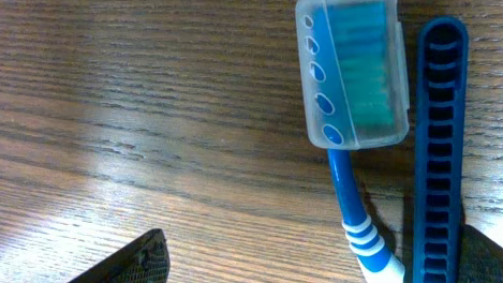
quick one: wrist camera frame, up or down for the fingers to point at the blue-and-white toothbrush at (354, 73)
Reply in plain English.
Answer:
For pointing at the blue-and-white toothbrush at (354, 73), the required shift in the wrist image is up.
Quick one: lateral offset from the jaws to the blue-and-white toothbrush at (354, 73)? Reply in plain English.
Answer:
Lining my fingers up with the blue-and-white toothbrush at (354, 73) takes a sideways move of 1.3 cm to the right.
Depth to the blue-and-white toothbrush at (354, 73), please. Reply in plain English.
Answer:
The z-distance from the camera to the blue-and-white toothbrush at (354, 73) is 7.8 cm.
